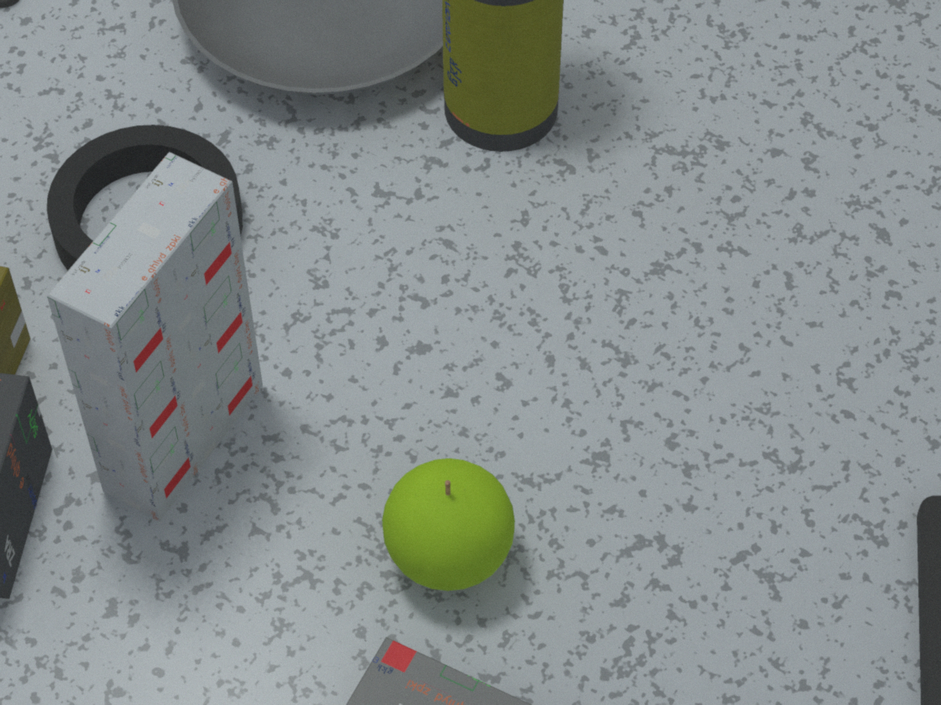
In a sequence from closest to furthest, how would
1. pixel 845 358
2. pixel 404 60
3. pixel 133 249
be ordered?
pixel 133 249 → pixel 845 358 → pixel 404 60

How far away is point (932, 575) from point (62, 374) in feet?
1.509

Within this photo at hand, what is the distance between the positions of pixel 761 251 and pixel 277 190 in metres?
0.272

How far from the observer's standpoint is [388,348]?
3.666 ft

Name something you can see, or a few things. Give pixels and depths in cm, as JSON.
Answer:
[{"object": "box", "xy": [160, 334], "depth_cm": 96.4}]

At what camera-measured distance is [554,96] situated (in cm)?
118.2

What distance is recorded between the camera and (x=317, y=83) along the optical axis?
1.210m

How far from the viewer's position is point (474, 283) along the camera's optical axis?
1.141 meters

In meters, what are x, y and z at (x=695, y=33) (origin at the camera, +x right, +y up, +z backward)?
(0.133, 0.190, -1.245)

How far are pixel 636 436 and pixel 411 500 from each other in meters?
0.145

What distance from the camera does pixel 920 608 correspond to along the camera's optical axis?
1023mm

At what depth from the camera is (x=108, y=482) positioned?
105.3 cm

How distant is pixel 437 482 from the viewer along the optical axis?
100.2 centimetres

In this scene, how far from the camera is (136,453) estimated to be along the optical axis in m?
1.007

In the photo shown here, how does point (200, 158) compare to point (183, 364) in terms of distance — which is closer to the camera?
point (183, 364)

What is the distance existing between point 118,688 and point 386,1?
0.462 m

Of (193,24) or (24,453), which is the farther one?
(193,24)

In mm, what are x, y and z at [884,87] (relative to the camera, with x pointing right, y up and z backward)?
(241, 154, -1221)
